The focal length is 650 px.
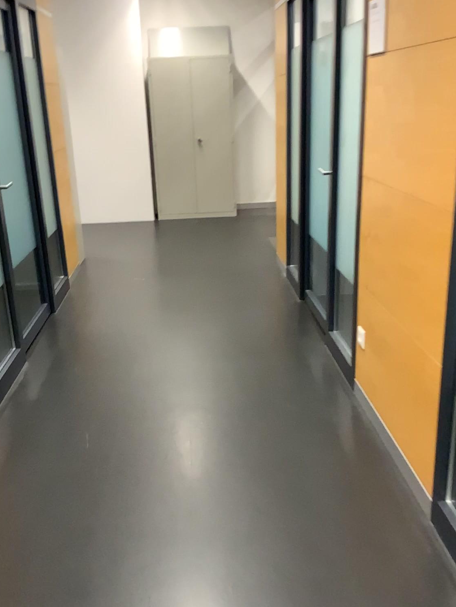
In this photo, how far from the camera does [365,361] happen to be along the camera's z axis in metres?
3.03

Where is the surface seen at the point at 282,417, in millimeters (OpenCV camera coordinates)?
(259, 537, 3053)

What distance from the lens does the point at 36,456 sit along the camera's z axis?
2750mm

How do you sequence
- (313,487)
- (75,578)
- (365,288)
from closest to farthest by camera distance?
(75,578) → (313,487) → (365,288)

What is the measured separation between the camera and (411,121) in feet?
7.36

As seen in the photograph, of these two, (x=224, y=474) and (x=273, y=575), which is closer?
(x=273, y=575)

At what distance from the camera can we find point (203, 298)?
15.8ft

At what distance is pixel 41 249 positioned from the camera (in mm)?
4477

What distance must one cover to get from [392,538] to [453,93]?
4.75 feet

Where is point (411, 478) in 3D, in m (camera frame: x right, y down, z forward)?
(0.69, 0.66, 2.45)

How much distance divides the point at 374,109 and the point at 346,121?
26.5 inches

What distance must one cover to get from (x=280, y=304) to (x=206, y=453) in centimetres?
205

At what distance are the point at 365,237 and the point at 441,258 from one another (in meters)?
0.87

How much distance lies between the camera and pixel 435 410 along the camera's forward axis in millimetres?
2185

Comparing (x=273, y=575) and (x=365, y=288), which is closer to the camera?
(x=273, y=575)

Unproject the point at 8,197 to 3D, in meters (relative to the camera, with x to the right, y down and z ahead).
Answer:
(-1.24, -0.60, 3.61)

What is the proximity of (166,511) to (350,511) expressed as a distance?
26.3 inches

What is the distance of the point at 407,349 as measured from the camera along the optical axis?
2.44 meters

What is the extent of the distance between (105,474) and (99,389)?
2.76ft

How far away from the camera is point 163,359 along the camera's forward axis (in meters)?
3.75

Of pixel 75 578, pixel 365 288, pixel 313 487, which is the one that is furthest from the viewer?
pixel 365 288

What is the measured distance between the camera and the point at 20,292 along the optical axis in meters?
3.92

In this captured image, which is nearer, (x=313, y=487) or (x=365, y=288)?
(x=313, y=487)
